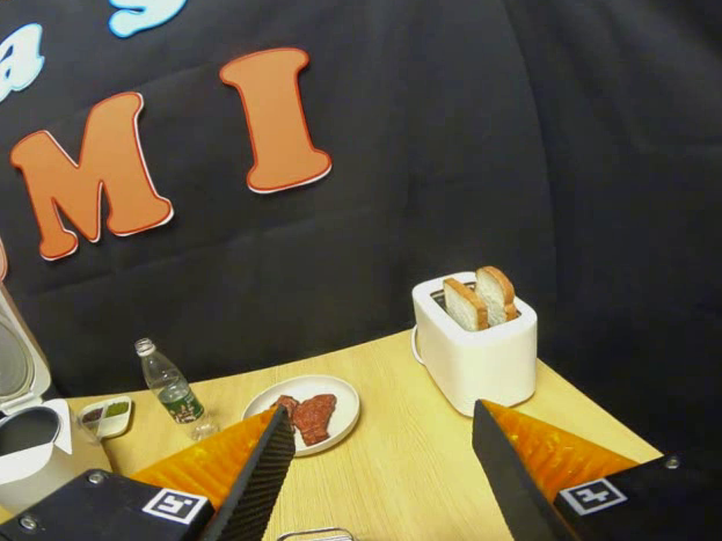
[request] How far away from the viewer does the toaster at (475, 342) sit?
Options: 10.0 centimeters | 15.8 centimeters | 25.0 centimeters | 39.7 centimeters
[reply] 39.7 centimeters
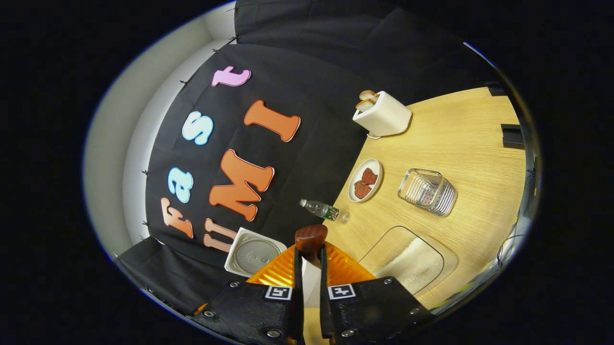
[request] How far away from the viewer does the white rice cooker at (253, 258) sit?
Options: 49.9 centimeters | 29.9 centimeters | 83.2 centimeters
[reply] 49.9 centimeters
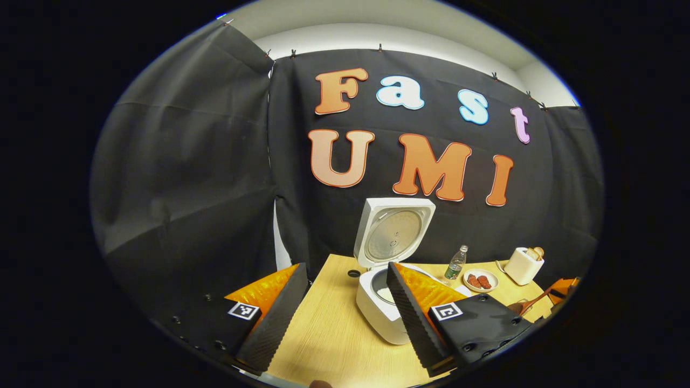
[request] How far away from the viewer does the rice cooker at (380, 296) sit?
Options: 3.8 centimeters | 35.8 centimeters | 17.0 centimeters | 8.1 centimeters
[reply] 35.8 centimeters
